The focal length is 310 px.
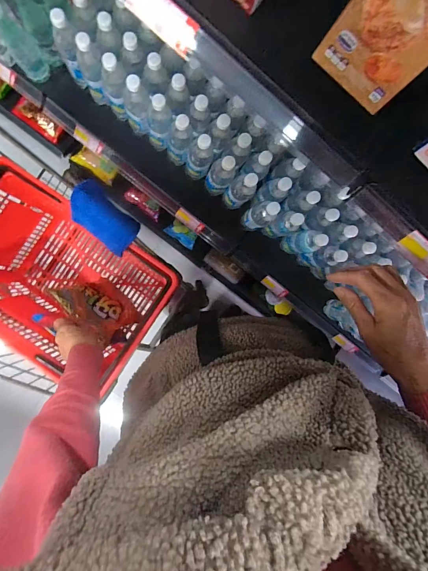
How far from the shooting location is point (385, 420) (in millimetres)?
283

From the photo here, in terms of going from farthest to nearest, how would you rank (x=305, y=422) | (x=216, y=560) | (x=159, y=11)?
(x=159, y=11) → (x=305, y=422) → (x=216, y=560)

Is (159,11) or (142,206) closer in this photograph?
(159,11)

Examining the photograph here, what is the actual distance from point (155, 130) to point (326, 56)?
0.531m

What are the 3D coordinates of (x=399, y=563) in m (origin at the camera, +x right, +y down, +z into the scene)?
(0.083, 0.124, 0.138)

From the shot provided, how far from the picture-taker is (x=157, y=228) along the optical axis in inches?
47.04

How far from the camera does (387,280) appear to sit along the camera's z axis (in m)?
0.351

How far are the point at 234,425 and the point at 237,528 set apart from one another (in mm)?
84

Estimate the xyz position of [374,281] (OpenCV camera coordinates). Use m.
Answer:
(0.180, -0.005, 0.346)

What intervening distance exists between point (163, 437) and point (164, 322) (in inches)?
36.15

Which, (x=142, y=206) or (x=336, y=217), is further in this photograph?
(x=142, y=206)

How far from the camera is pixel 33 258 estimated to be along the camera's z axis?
0.858 meters

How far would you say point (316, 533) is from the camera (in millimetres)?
127

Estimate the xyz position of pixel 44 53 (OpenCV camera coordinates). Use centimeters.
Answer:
(-43.3, -59.5, 79.1)

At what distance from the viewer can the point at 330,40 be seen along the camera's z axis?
0.351m

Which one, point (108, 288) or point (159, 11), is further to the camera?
point (108, 288)

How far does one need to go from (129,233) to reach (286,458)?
0.529 metres

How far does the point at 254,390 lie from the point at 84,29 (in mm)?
849

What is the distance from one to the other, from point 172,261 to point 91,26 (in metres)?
0.784

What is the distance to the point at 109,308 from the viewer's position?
2.322 ft

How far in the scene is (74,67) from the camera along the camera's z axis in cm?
75.3

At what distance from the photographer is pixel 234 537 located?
12.0cm

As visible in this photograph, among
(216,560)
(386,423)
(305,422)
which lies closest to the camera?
(216,560)
